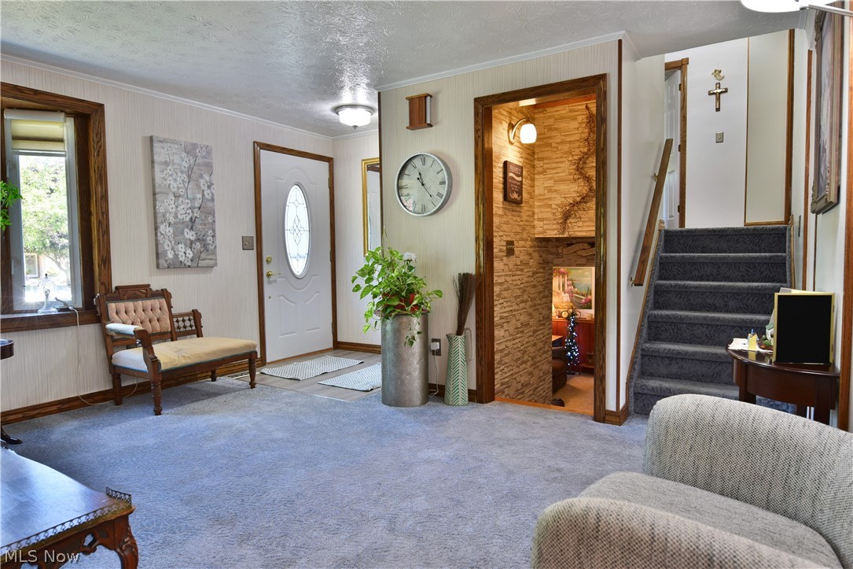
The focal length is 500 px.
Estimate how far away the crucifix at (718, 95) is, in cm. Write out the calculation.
Endpoints: (725, 87), (715, 111)
True size ≈ 31.0 cm
Apparent size = √((725 - 715)² + (111 - 87)²) = 26 px
Depth = focal length × true size / apparent size = 500 × 31.0 / 26 = 596.2 cm
